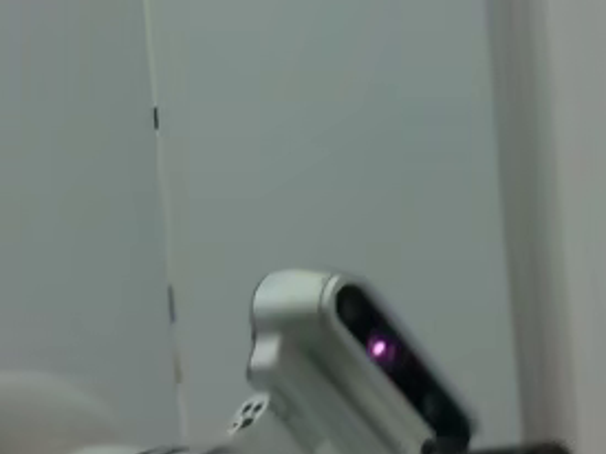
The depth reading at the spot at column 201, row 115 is one hundred thirty-five centimetres.
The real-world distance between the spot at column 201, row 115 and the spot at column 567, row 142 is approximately thirty-six centimetres.
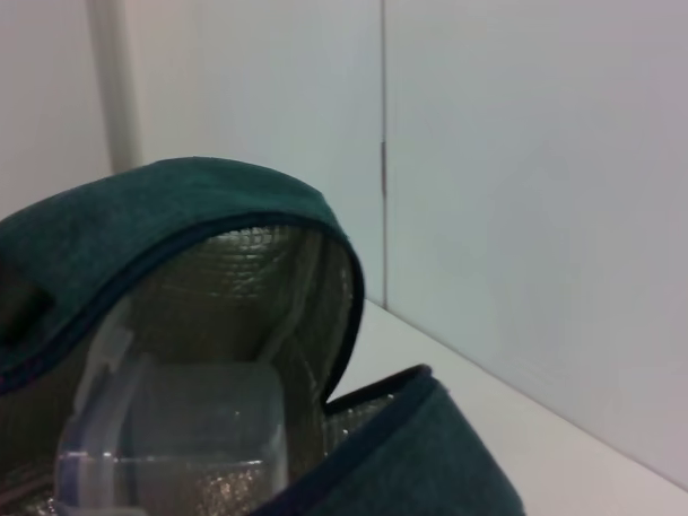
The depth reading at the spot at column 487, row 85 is forty-three centimetres.
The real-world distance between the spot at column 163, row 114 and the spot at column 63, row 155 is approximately twenty-seven centimetres.
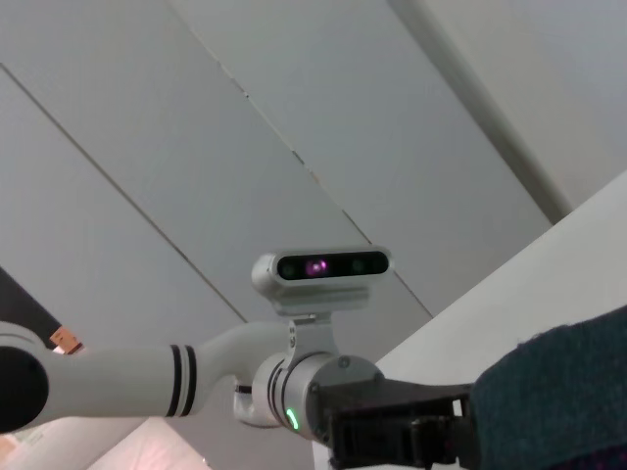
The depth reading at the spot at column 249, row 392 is forty-four centimetres.
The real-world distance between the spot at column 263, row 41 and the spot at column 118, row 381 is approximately ninety-seven centimetres.
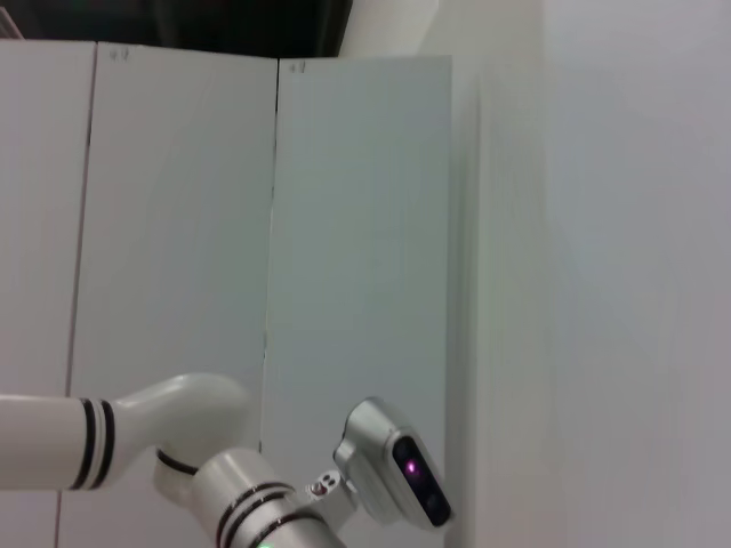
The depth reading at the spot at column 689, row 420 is sixty-four centimetres.
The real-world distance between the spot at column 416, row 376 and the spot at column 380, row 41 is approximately one hundred thirty-seven centimetres.
